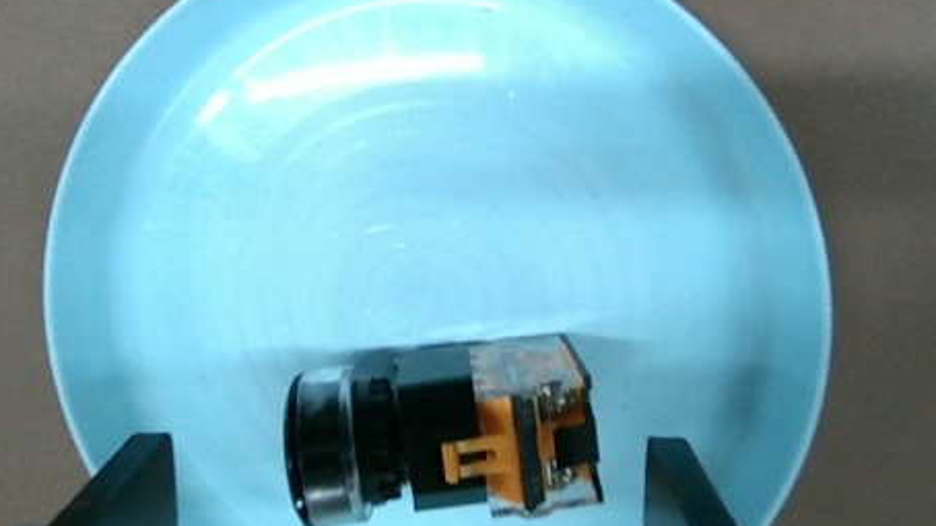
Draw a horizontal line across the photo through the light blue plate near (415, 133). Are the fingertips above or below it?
below
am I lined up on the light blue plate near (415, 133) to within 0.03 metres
no
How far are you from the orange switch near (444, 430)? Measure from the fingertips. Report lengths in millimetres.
13 millimetres
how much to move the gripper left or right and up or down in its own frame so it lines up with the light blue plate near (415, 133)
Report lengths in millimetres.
left 1 millimetre, then up 71 millimetres
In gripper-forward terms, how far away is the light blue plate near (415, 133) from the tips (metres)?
0.036 metres
